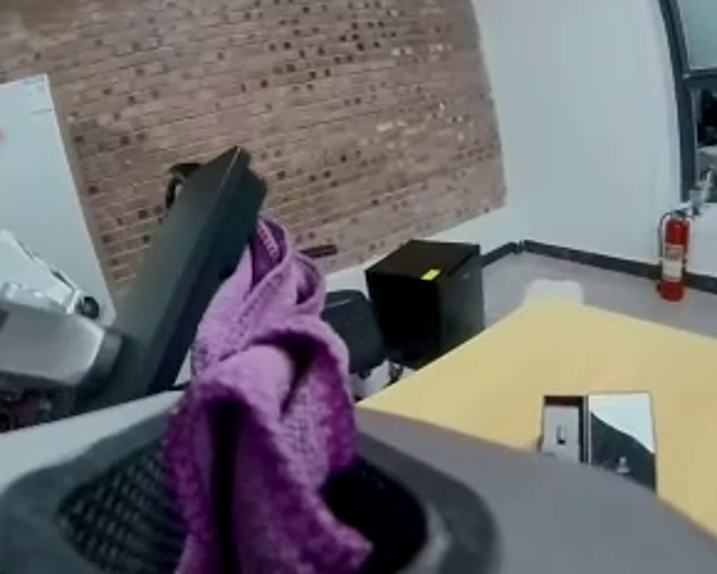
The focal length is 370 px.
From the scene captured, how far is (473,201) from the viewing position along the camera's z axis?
2.550 m

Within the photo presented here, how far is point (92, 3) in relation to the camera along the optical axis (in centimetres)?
105.6

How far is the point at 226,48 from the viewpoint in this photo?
1.451m

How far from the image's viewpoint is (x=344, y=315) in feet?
4.578

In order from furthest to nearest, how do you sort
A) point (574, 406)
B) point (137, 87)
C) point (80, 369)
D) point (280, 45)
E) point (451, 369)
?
point (280, 45), point (137, 87), point (451, 369), point (574, 406), point (80, 369)

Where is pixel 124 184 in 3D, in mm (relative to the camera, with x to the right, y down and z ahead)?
(-1017, -439, 1381)

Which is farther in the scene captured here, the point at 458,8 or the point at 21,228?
the point at 458,8

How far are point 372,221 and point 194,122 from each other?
44.39 inches

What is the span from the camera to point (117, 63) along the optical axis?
1204 millimetres

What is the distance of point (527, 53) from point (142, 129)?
7.565 feet

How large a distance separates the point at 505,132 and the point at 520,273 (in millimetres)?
953

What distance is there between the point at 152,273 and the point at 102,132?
165.0 cm

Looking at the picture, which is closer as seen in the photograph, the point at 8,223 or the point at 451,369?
the point at 451,369

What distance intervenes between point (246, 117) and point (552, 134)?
6.172 feet

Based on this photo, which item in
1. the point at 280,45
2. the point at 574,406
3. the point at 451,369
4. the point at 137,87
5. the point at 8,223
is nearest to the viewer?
the point at 574,406

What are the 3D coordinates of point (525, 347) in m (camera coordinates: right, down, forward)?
(0.296, 0.110, 0.680)

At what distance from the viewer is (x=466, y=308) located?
5.681ft

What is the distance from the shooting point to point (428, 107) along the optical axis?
217.6cm

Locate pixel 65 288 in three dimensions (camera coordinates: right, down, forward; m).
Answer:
(-0.178, 0.007, 0.186)

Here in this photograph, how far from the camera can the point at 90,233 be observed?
2.998 feet

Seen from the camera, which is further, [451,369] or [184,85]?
[184,85]

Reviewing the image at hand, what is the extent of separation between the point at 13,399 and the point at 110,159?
159.4 cm

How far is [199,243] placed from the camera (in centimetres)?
11.9
